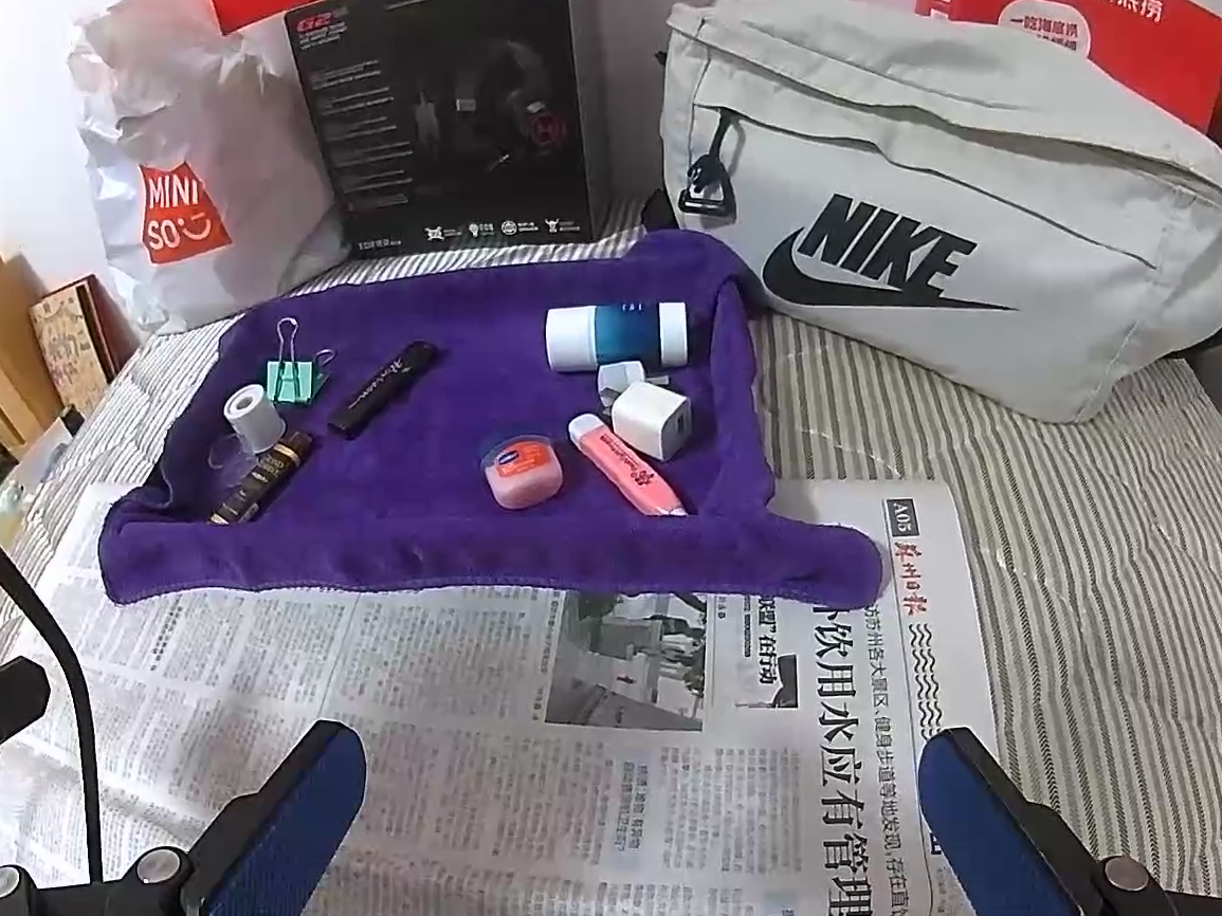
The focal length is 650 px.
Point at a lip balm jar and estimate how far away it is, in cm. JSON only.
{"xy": [522, 469], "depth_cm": 28.6}
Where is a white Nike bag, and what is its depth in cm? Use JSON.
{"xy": [956, 197], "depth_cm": 26.9}
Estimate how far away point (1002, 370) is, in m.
0.312
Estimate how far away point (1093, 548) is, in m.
0.269
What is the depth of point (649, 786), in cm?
22.2
